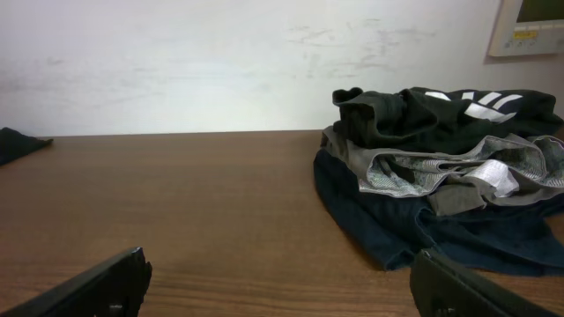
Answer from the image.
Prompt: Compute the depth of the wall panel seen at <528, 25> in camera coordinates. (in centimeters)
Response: 49.3 cm.

